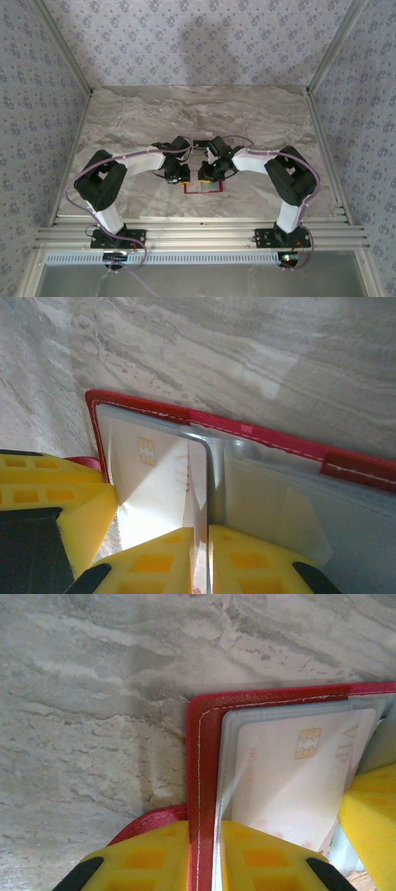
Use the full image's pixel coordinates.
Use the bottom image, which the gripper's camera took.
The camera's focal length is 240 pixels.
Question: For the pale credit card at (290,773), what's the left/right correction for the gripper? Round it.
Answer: right: 0.03 m

